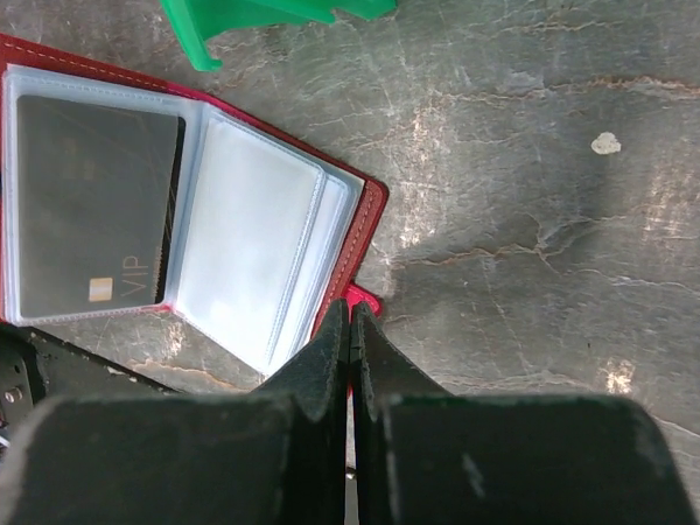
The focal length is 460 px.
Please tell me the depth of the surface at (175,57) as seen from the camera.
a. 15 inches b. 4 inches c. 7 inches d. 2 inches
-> c
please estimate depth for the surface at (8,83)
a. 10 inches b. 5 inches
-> b
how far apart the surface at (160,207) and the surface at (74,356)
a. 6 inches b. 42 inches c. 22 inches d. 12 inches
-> a
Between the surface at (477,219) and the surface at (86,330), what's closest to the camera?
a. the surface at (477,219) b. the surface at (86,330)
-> a
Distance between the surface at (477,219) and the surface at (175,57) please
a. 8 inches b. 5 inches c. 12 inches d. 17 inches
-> b
